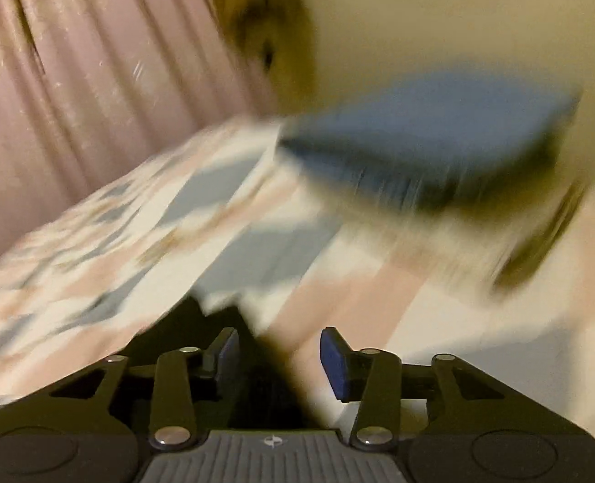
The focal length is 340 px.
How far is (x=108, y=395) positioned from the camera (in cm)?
6.2

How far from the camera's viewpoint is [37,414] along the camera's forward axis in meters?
0.048

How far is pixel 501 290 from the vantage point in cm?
15.7

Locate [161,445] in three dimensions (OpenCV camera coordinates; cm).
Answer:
(-2.4, 3.7, 5.0)

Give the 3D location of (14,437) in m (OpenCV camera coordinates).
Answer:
(-0.053, 0.036, 0.039)

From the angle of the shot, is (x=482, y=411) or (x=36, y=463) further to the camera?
(x=482, y=411)

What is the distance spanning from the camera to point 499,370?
4.67 inches

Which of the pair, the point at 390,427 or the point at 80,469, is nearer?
the point at 80,469

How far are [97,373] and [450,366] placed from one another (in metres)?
0.096

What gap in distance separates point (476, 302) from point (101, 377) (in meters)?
0.170

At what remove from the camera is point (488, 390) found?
7.0 centimetres

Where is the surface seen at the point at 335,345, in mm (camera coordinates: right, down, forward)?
(13, 34, 109)

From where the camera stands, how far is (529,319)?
0.423 ft

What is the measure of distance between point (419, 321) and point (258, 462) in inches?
5.60

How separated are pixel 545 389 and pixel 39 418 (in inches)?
6.40

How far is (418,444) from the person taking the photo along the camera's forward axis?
52mm

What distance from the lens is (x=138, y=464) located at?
0.142 feet

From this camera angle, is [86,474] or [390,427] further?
[390,427]

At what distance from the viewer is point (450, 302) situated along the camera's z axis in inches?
6.76
